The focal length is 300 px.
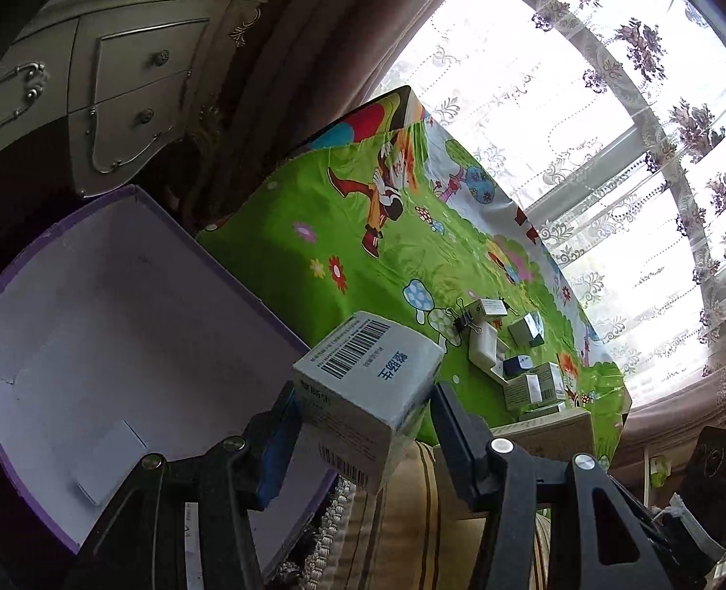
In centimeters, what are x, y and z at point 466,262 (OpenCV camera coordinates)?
(17.3, -5.5, 47.2)

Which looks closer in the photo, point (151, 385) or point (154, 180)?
point (151, 385)

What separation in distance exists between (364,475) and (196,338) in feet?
0.777

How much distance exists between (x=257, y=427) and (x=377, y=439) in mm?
39

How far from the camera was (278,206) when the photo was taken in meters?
0.247

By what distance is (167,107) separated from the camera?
368 millimetres

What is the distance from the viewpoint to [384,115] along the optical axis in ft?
1.122

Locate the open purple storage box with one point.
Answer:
(107, 314)

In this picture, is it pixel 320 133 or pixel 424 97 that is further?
pixel 424 97

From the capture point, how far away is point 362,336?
105 mm

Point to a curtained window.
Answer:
(612, 121)

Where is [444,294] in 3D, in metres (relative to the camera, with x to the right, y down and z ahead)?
(0.108, -0.001, 0.386)

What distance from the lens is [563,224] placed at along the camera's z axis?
0.662m

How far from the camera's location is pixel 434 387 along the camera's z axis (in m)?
0.108

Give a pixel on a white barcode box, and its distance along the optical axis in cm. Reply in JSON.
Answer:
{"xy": [367, 386], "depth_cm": 8.8}

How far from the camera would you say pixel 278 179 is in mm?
252

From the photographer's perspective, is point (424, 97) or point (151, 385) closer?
point (151, 385)

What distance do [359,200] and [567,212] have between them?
66.0 centimetres

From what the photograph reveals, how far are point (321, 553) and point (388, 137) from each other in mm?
474

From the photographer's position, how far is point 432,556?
0.132 meters
